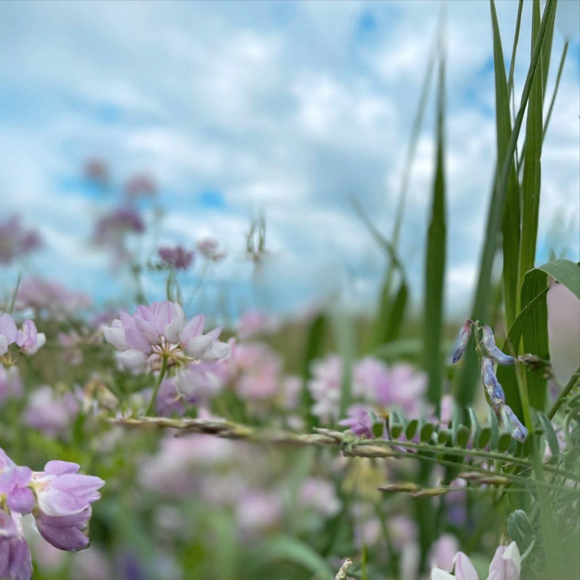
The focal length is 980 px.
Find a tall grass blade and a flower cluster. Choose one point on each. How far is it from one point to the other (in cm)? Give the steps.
Tall grass blade: at (435, 252), depth: about 38.8 cm
Flower cluster: at (163, 337), depth: about 23.4 cm
Offset in the image plane: about 9.2 cm
Depth offset = 38.8 - 23.4 = 15.4 cm
Distance = sqrt(offset in the image plane^2 + depth offset^2) = sqrt(9.2^2 + 15.4^2) = 17.9 cm
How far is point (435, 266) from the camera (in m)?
0.390
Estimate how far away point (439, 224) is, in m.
0.390
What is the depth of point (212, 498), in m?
0.500
